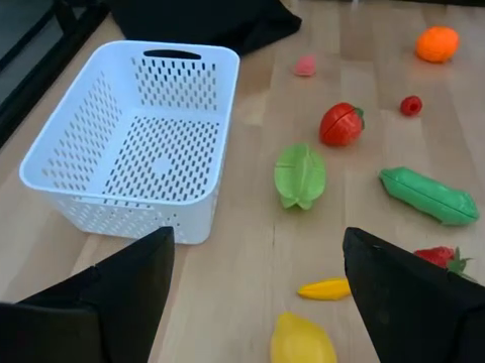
Suppose a toy car drives from the green pod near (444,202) straight to the photo's right side. Does it have to cross the middle of the photo? no
To slide the green pod toward the centre of the photo, which side of it should I push, right or left? right
